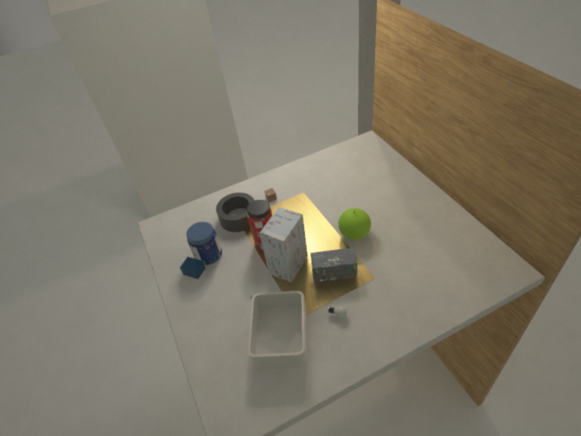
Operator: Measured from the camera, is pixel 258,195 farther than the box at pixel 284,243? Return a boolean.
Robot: True
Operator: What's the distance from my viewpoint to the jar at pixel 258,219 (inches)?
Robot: Roughly 40.1 inches
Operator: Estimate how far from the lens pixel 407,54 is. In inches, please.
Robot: Roughly 43.6 inches
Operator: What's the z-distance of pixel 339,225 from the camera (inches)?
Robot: Roughly 42.1 inches
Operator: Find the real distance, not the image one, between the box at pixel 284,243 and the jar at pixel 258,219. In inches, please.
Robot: Roughly 5.2 inches
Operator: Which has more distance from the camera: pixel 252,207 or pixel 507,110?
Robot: Pixel 252,207
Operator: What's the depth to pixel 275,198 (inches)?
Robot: Roughly 48.3 inches
